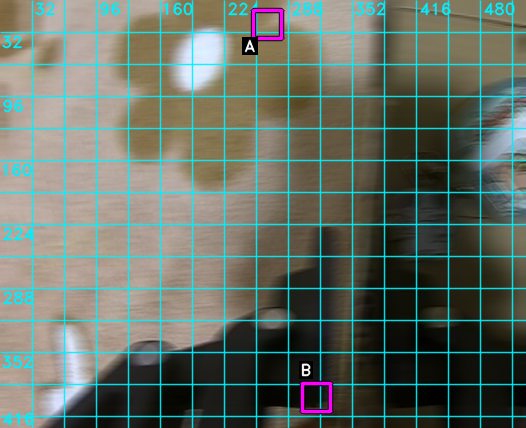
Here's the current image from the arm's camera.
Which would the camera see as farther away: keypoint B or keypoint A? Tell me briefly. It's keypoint A.
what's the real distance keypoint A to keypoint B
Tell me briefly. Somewhere around 17.1 centimetres.
